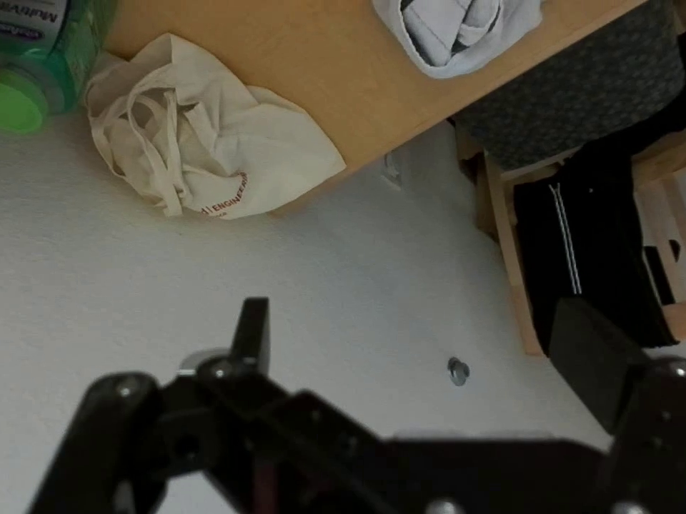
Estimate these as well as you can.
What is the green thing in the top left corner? A plastic bottle
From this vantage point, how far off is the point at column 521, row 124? 111.2 cm.
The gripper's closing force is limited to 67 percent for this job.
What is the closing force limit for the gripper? The closing force limit is 67 percent.
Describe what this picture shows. A dark gripper is held over a pale surface with a small metal object on it, near a cream cloth bag, a green bottle, a wooden board and a chair with dark fabric on it.
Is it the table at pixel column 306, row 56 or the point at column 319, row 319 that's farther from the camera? The point at column 319, row 319.
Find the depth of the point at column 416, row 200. 128.2 cm.
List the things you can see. Cloth bag, green bottle, grey fabric item, wooden surface, dark clothing, small metal object, gripper
